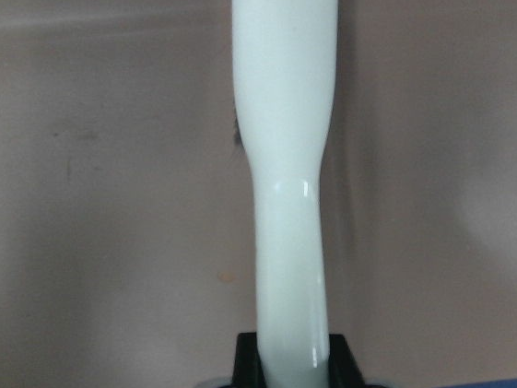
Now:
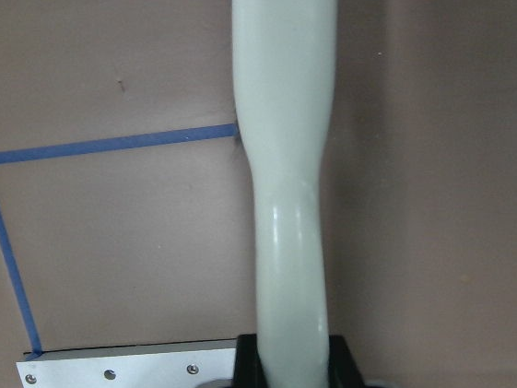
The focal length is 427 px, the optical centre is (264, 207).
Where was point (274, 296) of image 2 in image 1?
moved
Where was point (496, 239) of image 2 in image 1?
hidden
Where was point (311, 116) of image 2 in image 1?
moved
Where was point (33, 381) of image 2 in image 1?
out of view
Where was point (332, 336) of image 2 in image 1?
on the gripper
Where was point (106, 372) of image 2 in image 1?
out of view
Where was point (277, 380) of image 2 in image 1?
moved
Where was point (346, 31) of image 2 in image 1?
out of view
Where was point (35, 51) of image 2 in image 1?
out of view
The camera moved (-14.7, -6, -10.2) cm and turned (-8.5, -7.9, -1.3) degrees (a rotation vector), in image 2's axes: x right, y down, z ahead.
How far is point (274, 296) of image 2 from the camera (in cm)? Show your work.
In image 1: it moved, so can't triangulate
Depth by eye ≈ 14.2 cm
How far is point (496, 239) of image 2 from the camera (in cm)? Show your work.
In image 1: hidden, so can't triangulate
Depth by eye ≈ 35.9 cm
